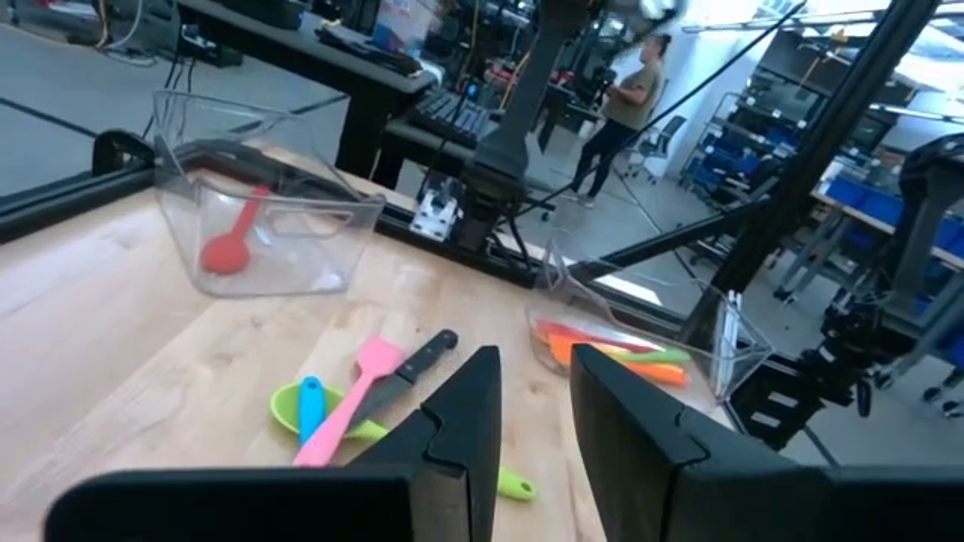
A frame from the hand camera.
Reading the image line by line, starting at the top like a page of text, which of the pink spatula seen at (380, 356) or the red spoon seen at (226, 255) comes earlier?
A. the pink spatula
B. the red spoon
B. the red spoon
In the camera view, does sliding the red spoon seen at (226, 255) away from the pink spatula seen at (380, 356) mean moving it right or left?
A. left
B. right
A. left
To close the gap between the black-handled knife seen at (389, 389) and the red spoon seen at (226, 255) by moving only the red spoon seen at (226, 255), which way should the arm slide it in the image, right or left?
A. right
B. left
A. right
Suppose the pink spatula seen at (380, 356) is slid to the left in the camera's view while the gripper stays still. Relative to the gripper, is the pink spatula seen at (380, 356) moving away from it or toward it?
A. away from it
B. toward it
A. away from it
